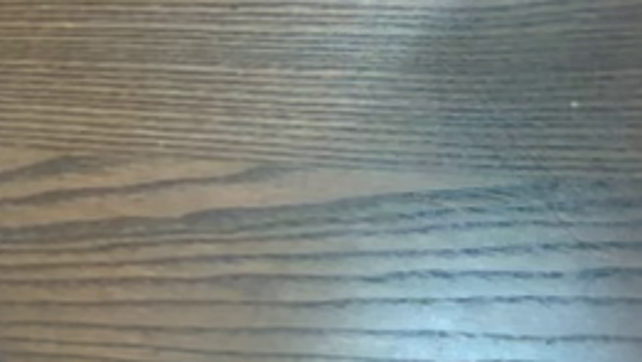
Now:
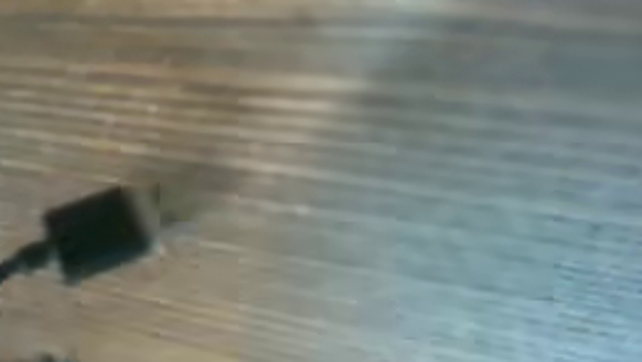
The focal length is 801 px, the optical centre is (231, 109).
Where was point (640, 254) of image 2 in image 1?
[262, 24]
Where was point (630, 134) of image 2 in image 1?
out of view
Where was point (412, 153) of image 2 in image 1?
out of view
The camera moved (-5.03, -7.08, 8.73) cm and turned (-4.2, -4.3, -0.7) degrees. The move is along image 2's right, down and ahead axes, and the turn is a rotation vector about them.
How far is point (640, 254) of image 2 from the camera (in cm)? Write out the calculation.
Match in image 1: (262, 24)
Lens distortion: small
With the camera's turn undone = (262, 24) rotated by (4.2, 4.3, 0.7) degrees = (325, -36)
Shift in x = 325 - 640 = -315 px
Pixels from centre = 325 - 231 = 94 px
Depth = (focal length * move right - pixels from centre * move ahead) / shift = (801 * (-5.03) - 94 * 8.73) / (-315) = (-4029.03 - 820.62) / (-315) = -4849.65 / (-315) = 15.4 cm
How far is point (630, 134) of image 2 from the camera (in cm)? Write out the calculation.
Match in image 1: out of view, so can't triangulate
Estimated depth: about 14.5 cm
